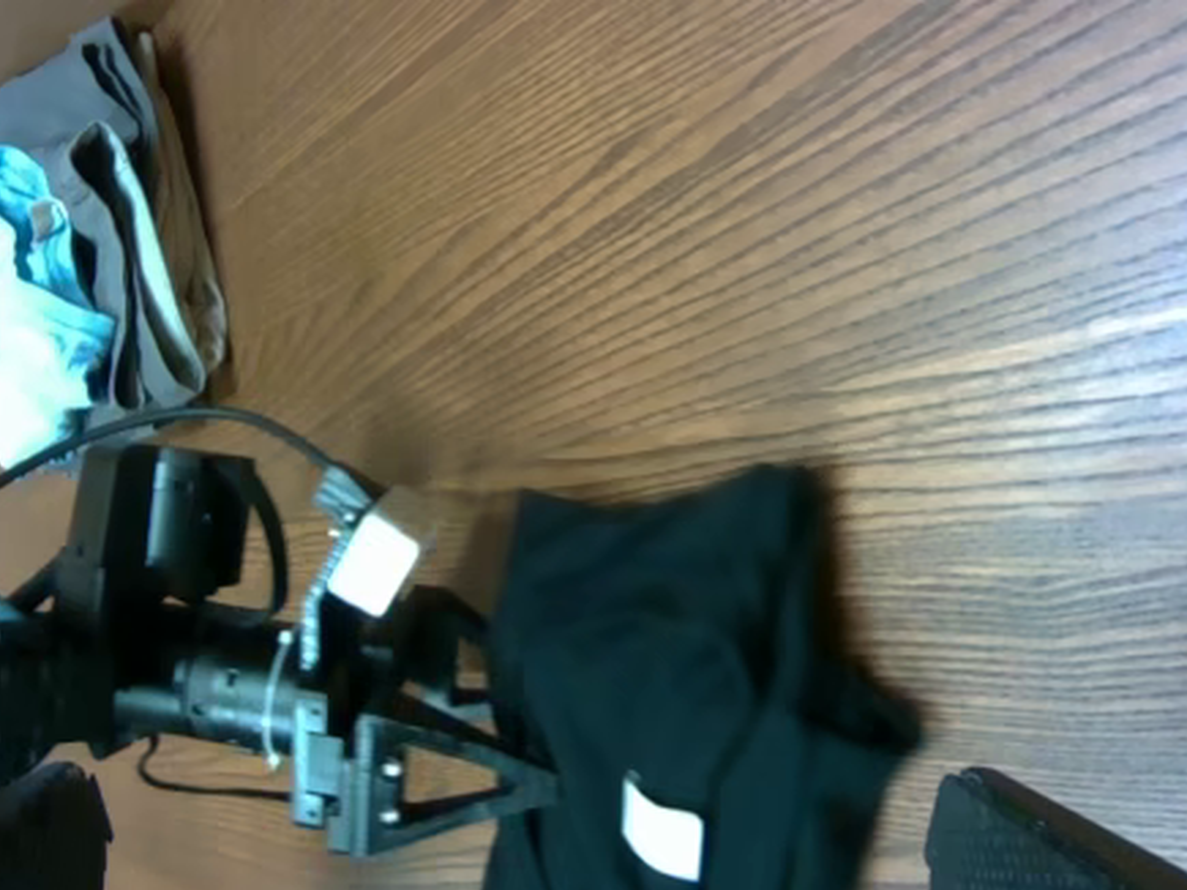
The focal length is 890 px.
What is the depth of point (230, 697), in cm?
35.2
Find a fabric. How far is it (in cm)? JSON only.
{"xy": [678, 683], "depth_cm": 34.0}
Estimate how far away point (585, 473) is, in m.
0.397
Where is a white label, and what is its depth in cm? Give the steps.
Location: (661, 831)
Edge pixels: (623, 811), (698, 855)
Size in pixels = sqrt((698 - 623)**2 + (855 - 811)**2) = 87 px
Physical size ~ 3.4 cm
Depth = focal length * physical size / size in pixels = 890 * 3.4 / 87 = 34.8 cm
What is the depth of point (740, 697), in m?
0.320
